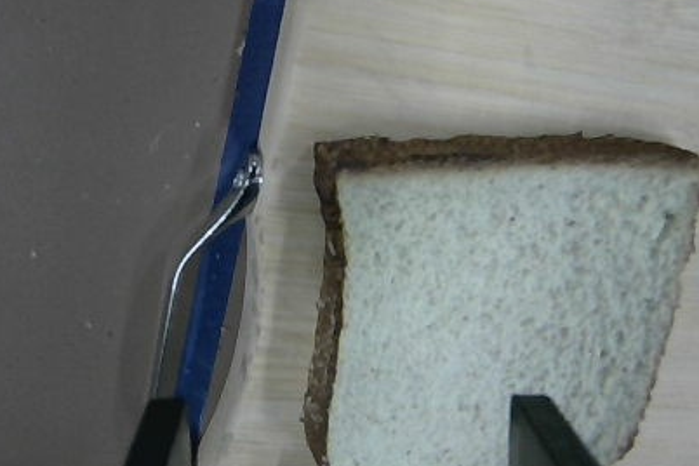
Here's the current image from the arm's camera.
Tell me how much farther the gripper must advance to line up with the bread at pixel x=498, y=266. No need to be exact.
0.06 metres.
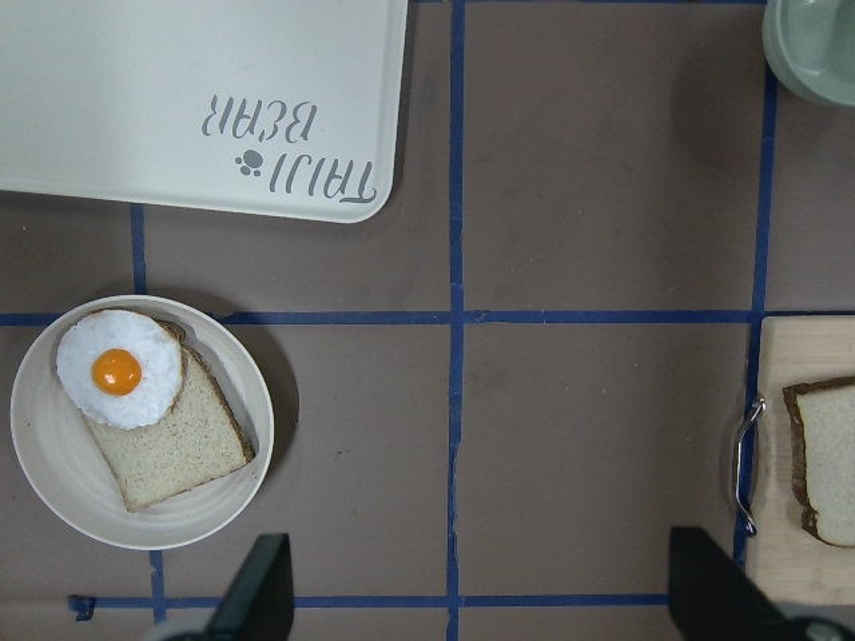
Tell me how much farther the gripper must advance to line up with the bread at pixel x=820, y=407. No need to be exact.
0.31 metres.
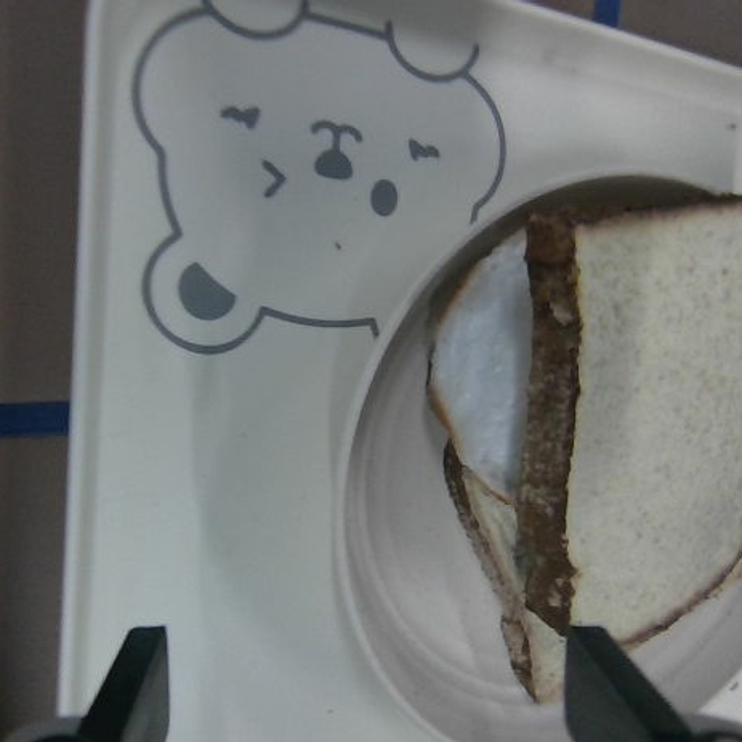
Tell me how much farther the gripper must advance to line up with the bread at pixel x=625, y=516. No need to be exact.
0.07 metres.
